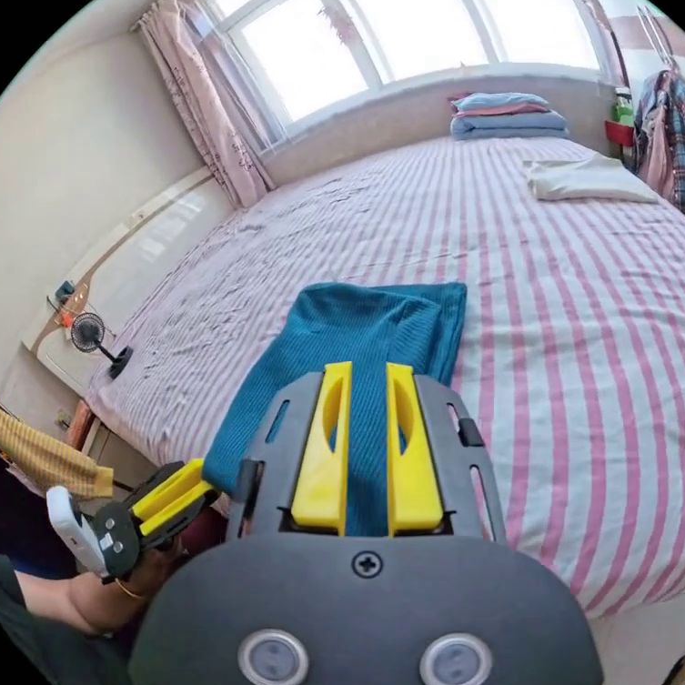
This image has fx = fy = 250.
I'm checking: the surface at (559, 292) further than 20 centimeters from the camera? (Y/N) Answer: Y
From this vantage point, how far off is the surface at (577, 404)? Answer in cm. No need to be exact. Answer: ~20 centimeters
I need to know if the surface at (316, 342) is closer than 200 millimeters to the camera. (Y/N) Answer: N
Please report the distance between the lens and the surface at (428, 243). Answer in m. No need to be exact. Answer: ~0.54 meters
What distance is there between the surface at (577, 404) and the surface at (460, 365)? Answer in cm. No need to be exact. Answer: ~16 centimeters
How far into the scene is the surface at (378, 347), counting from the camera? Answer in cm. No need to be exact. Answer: ~37 centimeters
